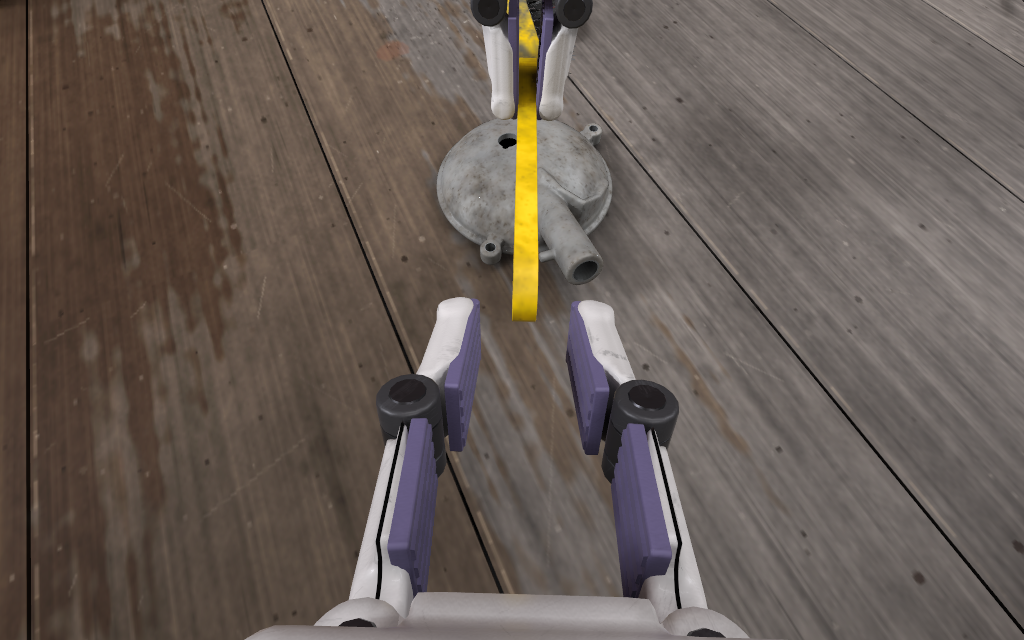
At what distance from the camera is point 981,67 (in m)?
0.413

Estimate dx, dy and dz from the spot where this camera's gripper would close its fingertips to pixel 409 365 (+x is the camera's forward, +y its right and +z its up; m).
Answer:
(0.147, -0.071, -0.019)

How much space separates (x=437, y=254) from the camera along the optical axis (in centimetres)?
31.4

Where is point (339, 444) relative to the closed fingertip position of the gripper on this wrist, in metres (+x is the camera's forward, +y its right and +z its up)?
(0.119, -0.106, -0.062)

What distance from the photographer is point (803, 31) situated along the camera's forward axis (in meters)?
0.435

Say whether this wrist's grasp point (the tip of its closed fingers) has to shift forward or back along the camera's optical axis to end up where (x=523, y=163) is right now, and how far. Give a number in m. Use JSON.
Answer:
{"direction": "forward", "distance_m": 0.051}

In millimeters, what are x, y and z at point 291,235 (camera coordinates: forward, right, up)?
(320, -163, 63)

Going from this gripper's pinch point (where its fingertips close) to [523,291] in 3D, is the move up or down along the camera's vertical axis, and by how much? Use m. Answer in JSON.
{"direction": "up", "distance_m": 0.022}

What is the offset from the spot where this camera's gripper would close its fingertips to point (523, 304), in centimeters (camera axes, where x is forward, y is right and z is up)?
(2.2, 0.0, 1.7)

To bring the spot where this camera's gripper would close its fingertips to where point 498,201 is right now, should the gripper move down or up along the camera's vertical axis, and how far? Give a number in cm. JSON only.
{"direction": "up", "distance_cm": 9.4}

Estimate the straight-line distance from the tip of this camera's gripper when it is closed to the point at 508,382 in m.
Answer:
0.140

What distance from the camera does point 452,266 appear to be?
1.016 feet

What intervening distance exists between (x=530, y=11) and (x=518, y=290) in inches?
7.64

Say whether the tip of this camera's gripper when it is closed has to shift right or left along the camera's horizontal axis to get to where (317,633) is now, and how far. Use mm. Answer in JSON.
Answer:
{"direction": "left", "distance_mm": 26}

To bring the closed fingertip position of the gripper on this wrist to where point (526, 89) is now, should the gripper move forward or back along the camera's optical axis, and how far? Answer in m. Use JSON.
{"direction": "forward", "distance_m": 0.075}

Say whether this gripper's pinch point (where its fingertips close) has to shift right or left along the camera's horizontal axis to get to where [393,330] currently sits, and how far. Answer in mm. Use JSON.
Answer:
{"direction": "left", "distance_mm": 83}

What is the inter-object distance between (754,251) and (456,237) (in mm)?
220

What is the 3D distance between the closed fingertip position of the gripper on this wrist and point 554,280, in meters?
0.176

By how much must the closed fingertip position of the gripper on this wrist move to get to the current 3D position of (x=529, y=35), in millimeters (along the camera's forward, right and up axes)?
(88, 5, 158)
